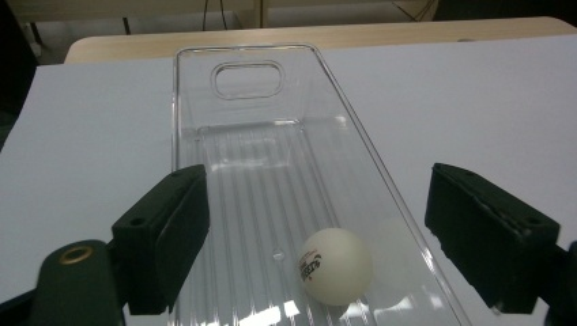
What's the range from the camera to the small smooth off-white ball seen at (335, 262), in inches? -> 5.8 in
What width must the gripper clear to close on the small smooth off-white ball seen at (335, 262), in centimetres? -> 3.8 cm
